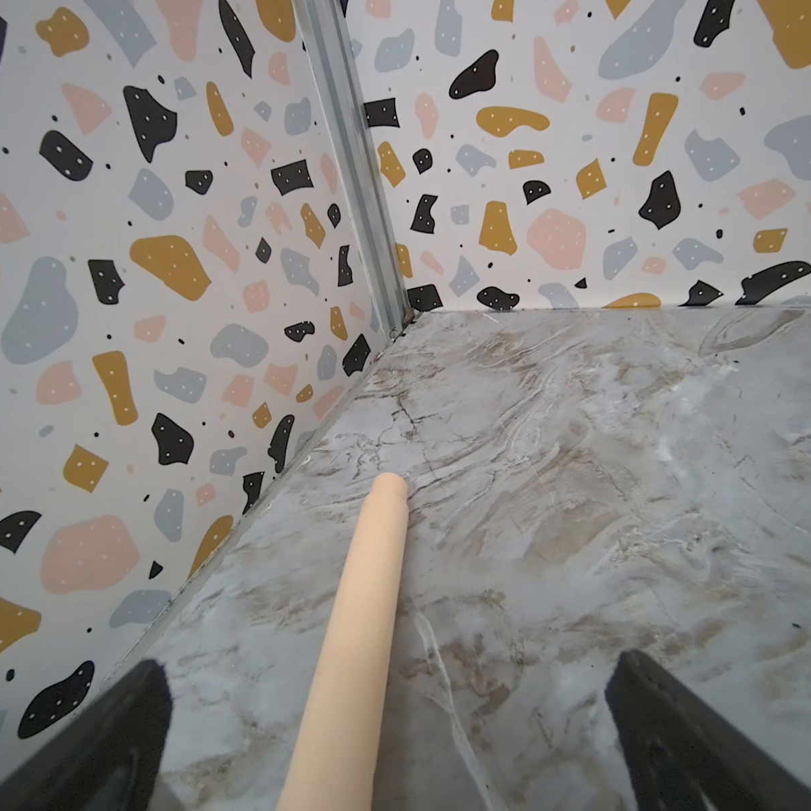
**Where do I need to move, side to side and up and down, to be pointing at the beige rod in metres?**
The move is 0.020 metres to the left and 0.106 metres down.

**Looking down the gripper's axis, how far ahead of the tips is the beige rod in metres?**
The beige rod is 0.048 metres ahead.

